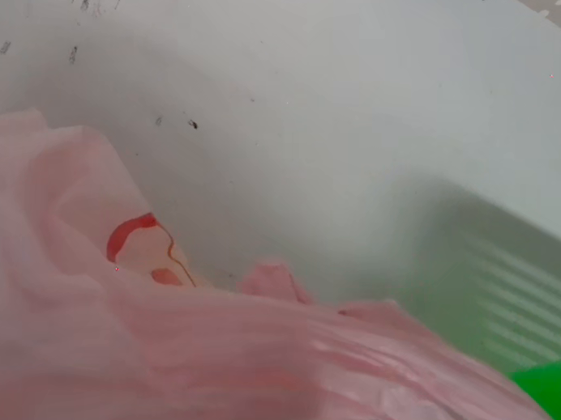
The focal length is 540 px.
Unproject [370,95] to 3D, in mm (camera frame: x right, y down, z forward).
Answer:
(61, -82, 433)

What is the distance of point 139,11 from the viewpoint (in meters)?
0.331

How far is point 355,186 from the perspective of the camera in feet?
1.320

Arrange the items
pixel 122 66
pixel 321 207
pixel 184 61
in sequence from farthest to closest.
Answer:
1. pixel 321 207
2. pixel 184 61
3. pixel 122 66

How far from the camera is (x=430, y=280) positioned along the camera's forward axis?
42.1 centimetres

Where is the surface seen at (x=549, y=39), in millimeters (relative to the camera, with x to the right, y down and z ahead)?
(237, -154, 586)

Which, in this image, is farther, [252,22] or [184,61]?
[252,22]

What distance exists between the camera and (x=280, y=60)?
39.0cm

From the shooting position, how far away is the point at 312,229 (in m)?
0.372

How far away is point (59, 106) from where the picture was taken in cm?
28.6

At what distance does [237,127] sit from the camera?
356 millimetres

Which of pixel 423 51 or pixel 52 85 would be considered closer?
pixel 52 85

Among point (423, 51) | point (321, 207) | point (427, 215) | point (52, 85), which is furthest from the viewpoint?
point (423, 51)

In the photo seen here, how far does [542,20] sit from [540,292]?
25.2cm

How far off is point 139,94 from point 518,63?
0.368 m

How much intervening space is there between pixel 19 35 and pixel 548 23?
502mm

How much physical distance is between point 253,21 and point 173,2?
0.062 meters

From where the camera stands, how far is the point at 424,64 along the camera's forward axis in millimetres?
477

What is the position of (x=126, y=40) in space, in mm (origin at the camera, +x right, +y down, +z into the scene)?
(-94, -99, 321)

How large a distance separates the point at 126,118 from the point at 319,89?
15.2cm

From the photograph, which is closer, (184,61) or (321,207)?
(184,61)

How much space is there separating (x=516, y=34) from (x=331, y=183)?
0.895 ft

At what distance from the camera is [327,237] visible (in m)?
0.378
